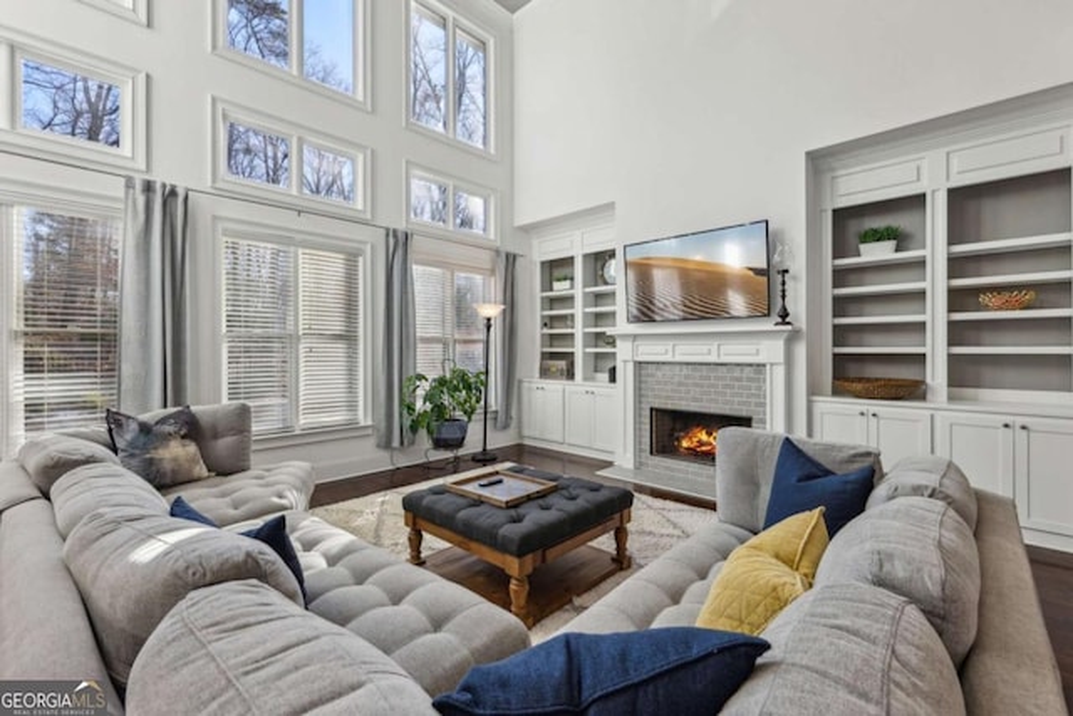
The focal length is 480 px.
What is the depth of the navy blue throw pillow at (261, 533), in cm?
124.9
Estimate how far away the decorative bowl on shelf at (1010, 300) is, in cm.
325.7
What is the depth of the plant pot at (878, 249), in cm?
366.6
